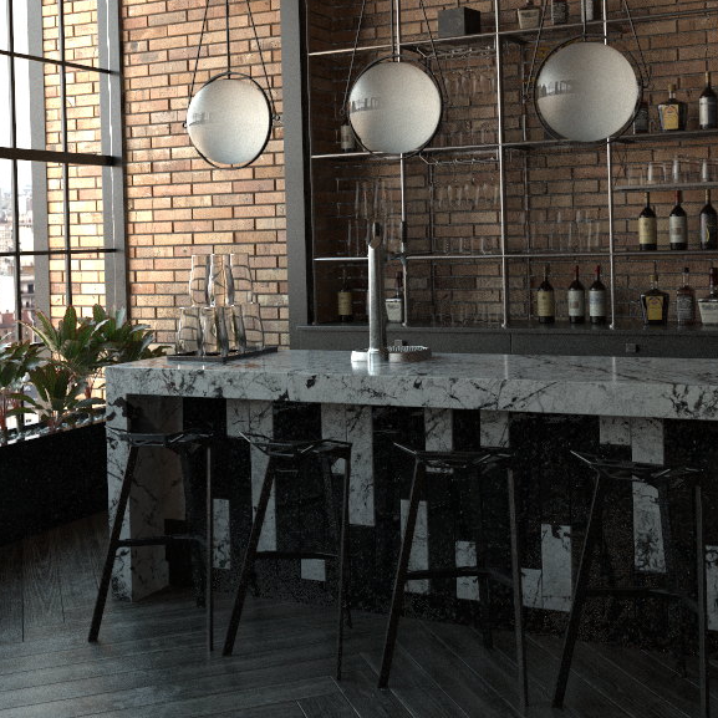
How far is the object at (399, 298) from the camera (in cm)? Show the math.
Edges: (397, 269), (397, 323)
Physical size ≈ 29.7 cm
Size in pixels = 323 - 269 = 54 px
Focal length ≈ 1100 px
Depth = focal length × physical size / size in pixels = 1100 × 29.7 / 54 = 605.0 cm
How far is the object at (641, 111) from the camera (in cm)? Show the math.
Edges: (642, 87), (637, 134)
Physical size ≈ 23.8 cm
Size in pixels = √((642 - 637)² + (134 - 87)²) = 47 px
Depth = focal length × physical size / size in pixels = 1100 × 23.8 / 47 = 557.0 cm
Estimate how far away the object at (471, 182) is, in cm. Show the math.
Edges: (477, 159), (470, 208)
Physical size ≈ 25.8 cm
Size in pixels = √((477 - 470)² + (208 - 159)²) = 49 px
Depth = focal length × physical size / size in pixels = 1100 × 25.8 / 49 = 579.2 cm
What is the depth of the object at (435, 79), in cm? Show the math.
Edges: (427, 49), (444, 99)
Physical size ≈ 28.0 cm
Size in pixels = √((444 - 427)² + (99 - 49)²) = 53 px
Depth = focal length × physical size / size in pixels = 1100 × 28.0 / 53 = 581.1 cm
